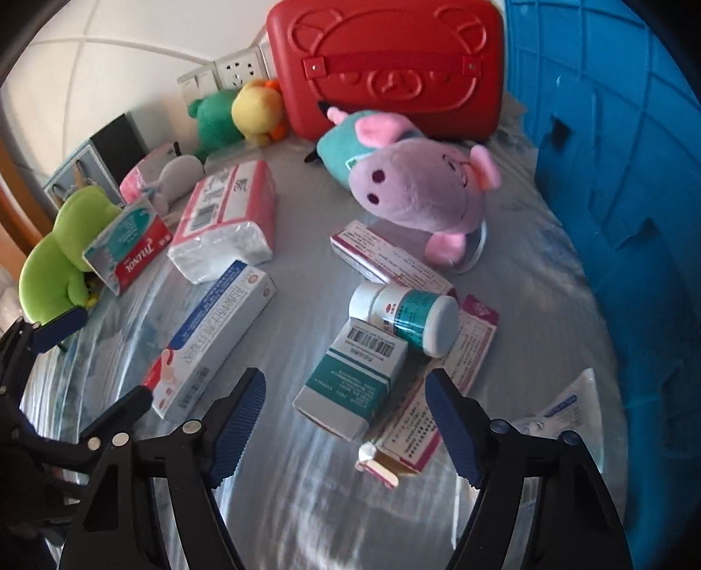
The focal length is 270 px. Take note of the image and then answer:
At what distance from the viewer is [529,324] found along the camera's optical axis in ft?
0.523

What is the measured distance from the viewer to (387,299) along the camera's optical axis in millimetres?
147

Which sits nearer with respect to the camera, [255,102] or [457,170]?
[457,170]

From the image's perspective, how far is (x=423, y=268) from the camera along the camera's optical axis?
0.587 ft

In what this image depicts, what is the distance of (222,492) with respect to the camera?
0.419 ft

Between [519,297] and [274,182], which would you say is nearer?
[519,297]

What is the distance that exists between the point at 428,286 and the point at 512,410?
9.7cm

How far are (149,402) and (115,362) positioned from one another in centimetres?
14.7

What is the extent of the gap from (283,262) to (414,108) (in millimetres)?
242

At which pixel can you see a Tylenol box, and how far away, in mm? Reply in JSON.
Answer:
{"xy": [127, 254], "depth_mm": 235}

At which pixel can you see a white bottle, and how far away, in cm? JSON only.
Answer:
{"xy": [406, 316], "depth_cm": 13.5}

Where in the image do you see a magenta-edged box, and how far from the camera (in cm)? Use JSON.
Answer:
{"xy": [416, 426], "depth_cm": 12.6}

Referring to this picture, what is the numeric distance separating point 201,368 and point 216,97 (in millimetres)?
417

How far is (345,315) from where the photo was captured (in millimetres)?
187

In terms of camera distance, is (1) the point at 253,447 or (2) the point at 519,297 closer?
(1) the point at 253,447

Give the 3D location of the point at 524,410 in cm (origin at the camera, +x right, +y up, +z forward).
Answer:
(11.1, -6.9, 13.0)

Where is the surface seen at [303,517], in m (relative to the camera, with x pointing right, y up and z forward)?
(-0.023, -0.125, 0.117)

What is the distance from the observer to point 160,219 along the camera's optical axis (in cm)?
25.5

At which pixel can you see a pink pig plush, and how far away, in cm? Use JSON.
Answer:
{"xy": [416, 192], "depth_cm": 13.2}

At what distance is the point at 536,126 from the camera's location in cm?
14.9

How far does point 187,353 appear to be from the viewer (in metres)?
0.162
